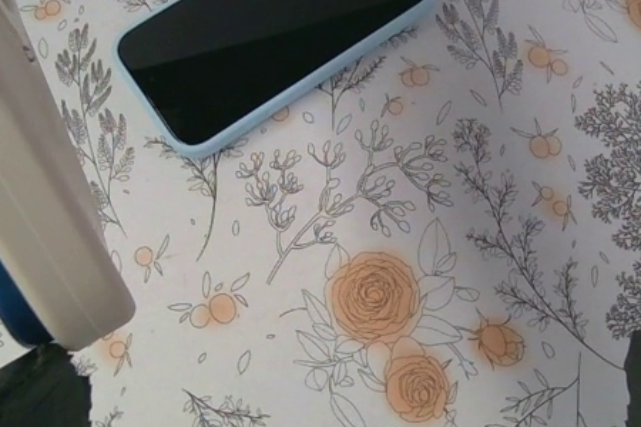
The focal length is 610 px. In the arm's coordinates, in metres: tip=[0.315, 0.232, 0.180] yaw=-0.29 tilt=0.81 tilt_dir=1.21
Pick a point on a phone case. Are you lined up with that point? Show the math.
Phone case: at (193, 150)
Where the gripper would land, going straight down: (339, 382)
Error right in the picture ≈ -0.067 m
Error up in the picture ≈ 0.097 m
Picture right, in the arm's axes = (cos(yaw), sin(yaw)) = (cos(-0.29), sin(-0.29)) = (0.958, -0.286)
Picture up, in the arm's axes = (-sin(yaw), cos(yaw)) = (0.286, 0.958)
Move = error right × picture right + error up × picture up = -0.067 × (0.958, -0.286) + 0.097 × (0.286, 0.958) = (-0.036, 0.112) m
Goal = tip + move = (0.315, 0.232) + (-0.036, 0.112) = (0.279, 0.344) m
Length of the move = √((-0.036)² + 0.112²) = 0.118 m
Lined up (within 0.02 m)? 0.118 ≥ 0.02, so no
